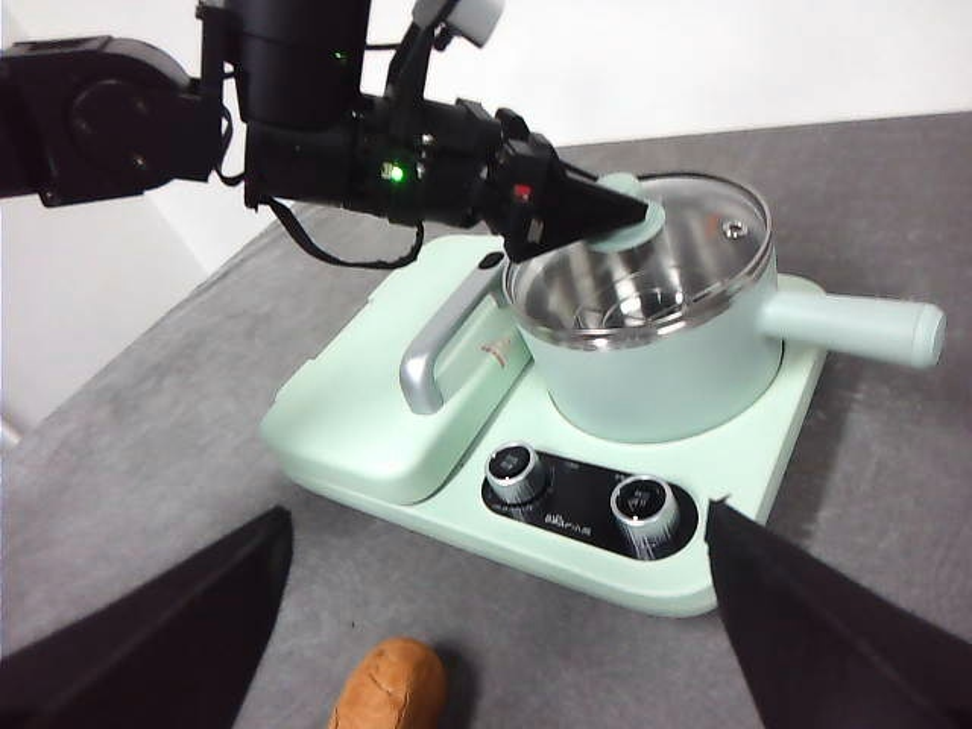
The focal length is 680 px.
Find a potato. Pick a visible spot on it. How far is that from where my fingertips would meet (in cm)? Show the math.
Where the fingertips would meet: pixel (503, 526), depth ~ 12.3 cm
Potato: pixel (388, 685), depth ~ 36.4 cm
Forward = object depth - fingertip depth = 36.4 - 12.3 = 24.1 cm
Right of the fingertips ~ -5.9 cm
Down from the fingertips ~ 14.2 cm
Straight-line distance = sqrt(forward**2 + right**2 + down**2) = sqrt(24.1**2 + (-5.9)**2 + 14.2**2) = 28.6 cm
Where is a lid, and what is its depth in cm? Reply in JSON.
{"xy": [670, 228], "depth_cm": 39.3}
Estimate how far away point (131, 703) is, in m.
0.08
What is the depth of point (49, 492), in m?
0.70
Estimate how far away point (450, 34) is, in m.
0.33
